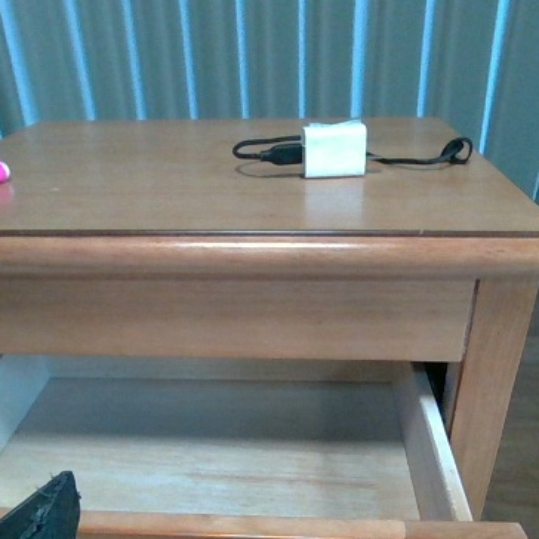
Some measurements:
(1) the white charger block at (333, 148) less than 0.89 meters from the end effector fingertips
Solution: Yes
(2) Is the wide wooden drawer at (159, 530) to the gripper's left or to its right?
Solution: left
(3) Robot self-check: advance 0.09 meters in gripper direction; still short of the wide wooden drawer at (159, 530)?
Solution: Yes
